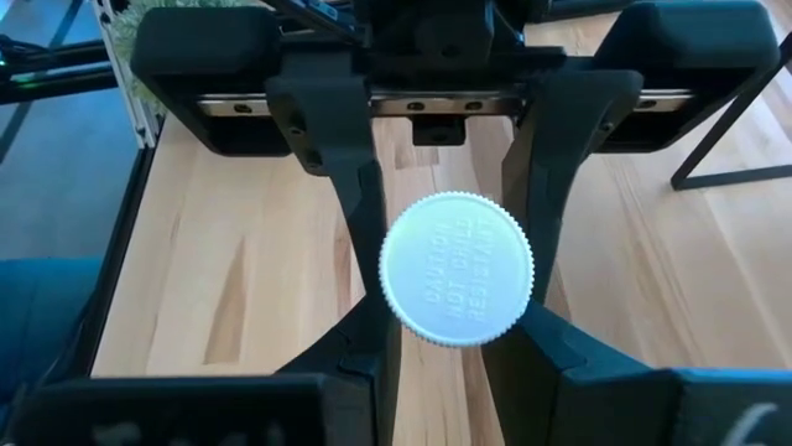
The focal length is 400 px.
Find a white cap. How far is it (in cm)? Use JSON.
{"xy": [454, 255], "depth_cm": 7.0}
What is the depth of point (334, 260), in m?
0.359
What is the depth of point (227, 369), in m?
0.325
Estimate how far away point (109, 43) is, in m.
0.420
